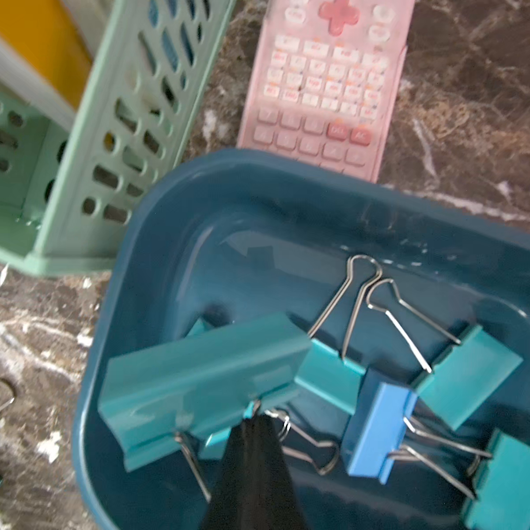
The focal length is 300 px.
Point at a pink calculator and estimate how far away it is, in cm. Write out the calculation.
Location: (328, 63)
Edges: (254, 59), (397, 91)
Size in the image = sqrt((397 - 254)^2 + (91 - 59)^2) = 147 px
Real size ≈ 8.0 cm
Distance from the camera = focal length * real size / size in the image = 300 * 8.0 / 147 = 16.3 cm
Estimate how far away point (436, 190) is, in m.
0.18
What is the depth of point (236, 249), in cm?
18.0
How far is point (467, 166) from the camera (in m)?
0.18
